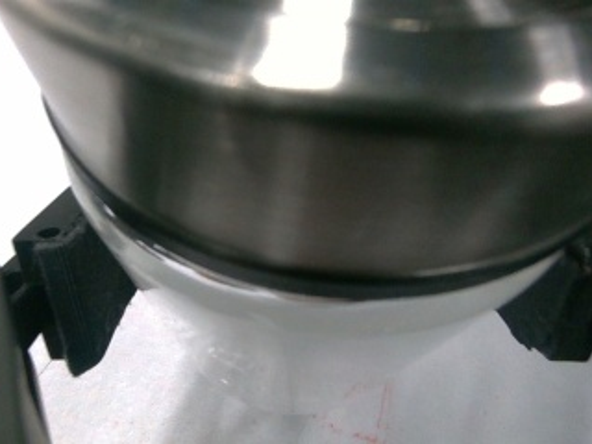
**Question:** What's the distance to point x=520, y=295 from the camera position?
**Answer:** Looks like 9 centimetres.

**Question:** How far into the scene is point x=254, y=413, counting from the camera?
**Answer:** Estimated at 14 centimetres.

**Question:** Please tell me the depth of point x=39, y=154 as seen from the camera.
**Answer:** Around 19 centimetres.

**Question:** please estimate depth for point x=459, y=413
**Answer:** I'd say 15 centimetres.

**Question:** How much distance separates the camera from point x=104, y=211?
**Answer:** I'd say 7 centimetres.

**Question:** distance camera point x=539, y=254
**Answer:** The camera is 8 centimetres from point x=539, y=254.

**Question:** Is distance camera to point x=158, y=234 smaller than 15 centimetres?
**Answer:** Yes.

